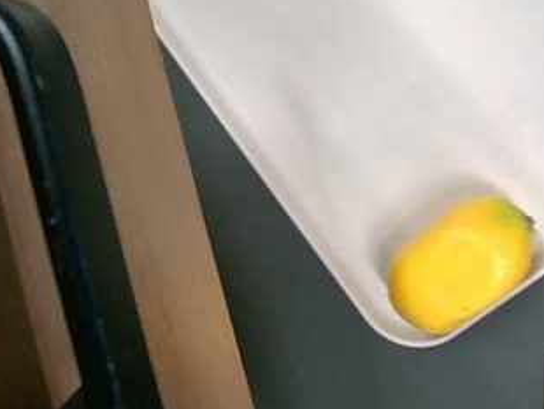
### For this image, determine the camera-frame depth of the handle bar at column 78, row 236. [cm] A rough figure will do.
12

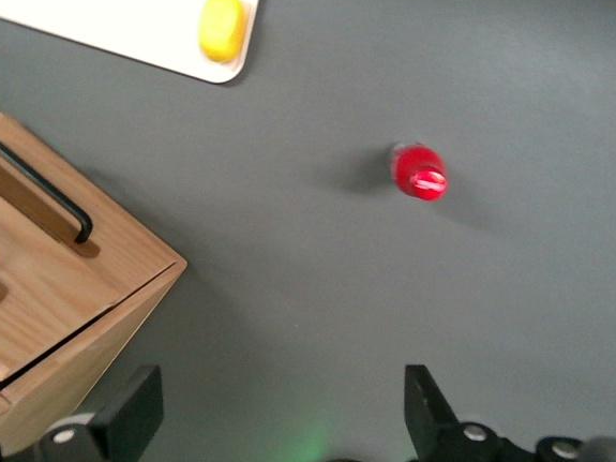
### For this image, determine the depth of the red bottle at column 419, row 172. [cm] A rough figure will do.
36

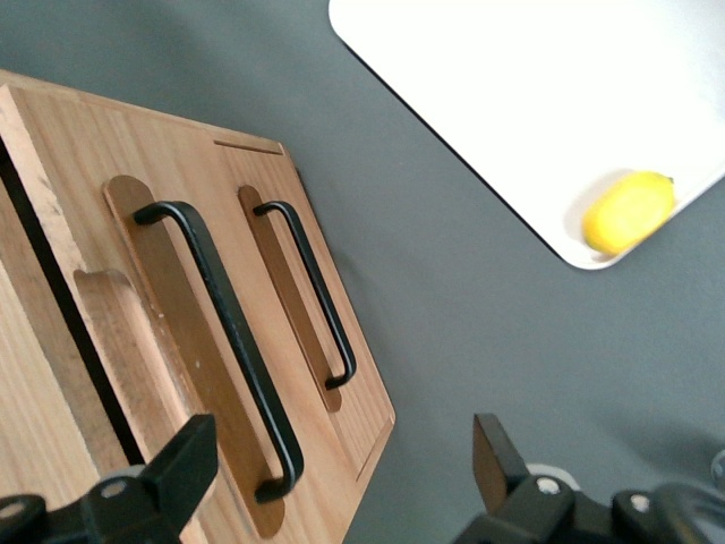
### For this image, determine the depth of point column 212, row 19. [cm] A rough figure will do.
48

